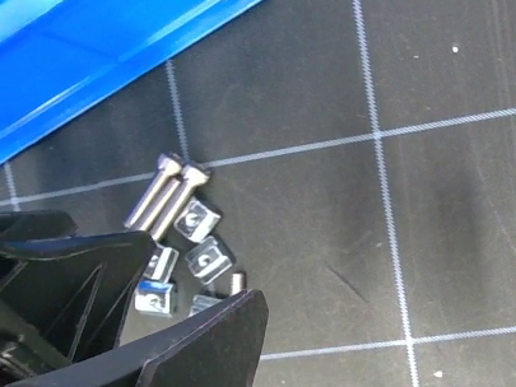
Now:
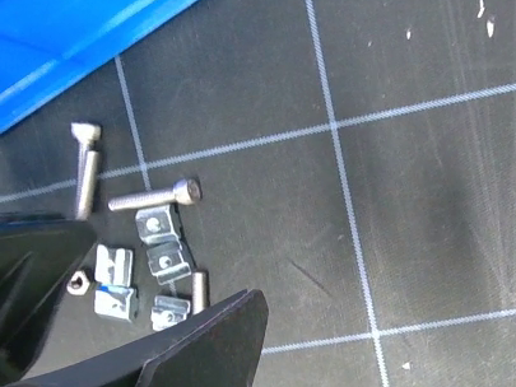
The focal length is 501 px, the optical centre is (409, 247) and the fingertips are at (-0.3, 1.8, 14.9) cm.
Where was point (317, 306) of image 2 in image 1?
[352, 311]
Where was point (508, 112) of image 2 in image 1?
out of view
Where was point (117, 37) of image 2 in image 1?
[169, 43]
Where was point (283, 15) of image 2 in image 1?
[332, 26]
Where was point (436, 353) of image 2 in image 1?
[468, 362]
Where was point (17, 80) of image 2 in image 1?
[74, 82]
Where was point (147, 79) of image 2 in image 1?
[196, 83]
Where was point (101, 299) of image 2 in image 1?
[141, 295]
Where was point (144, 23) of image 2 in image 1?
[196, 30]
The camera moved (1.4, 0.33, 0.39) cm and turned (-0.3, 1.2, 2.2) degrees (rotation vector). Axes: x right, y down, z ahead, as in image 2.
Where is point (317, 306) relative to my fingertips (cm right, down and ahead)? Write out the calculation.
Match in image 1: (352, 311)
Lens distortion: small
Without the rotation = (352, 311) rotated by (0.3, -1.2, -2.2) degrees = (344, 311)
Parallax in x = 344 − 317 = 27 px
Pixels from centre = 344 − 409 = -65 px
Depth = (focal length × move right − pixels from centre × move ahead) ÷ parallax = (501 × 1.4 − (-65) × 0.39) ÷ 27 = (701.4 − (-25.35)) ÷ 27 = 726.75 ÷ 27 = 26.9 cm
Right of the camera = (x − centre x) × depth ÷ focal length = (317 − 409) × 26.9 ÷ 501 = -4.9 cm
Down from the camera = (y − centre y) × depth ÷ focal length = (306 − 247) × 26.9 ÷ 501 = 3.2 cm
From the fingertips = (right, down, depth) − fingertips = (-4.9, 3.2, 26.9) − (-0.3, 1.8, 14.9) = (-4.6, 1.4, 12.0) cm
Between the fingers? no
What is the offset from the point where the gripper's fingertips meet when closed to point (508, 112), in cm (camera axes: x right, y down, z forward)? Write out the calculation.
Match in image 1: out of view, so can't triangulate
Depth by eye ≈ 23.9 cm
Right of the camera = (x − centre x) × depth ÷ focal length = (508 − 409) × 23.9 ÷ 501 = 4.7 cm
Down from the camera = (y − centre y) × depth ÷ focal length = (112 − 247) × 23.9 ÷ 501 = -6.4 cm
From the fingertips = (right, down, depth) − fingertips = (4.7, -6.4, 23.9) − (-0.3, 1.8, 14.9) = (5.0, -8.2, 9.0) cm
Between the fingers? no
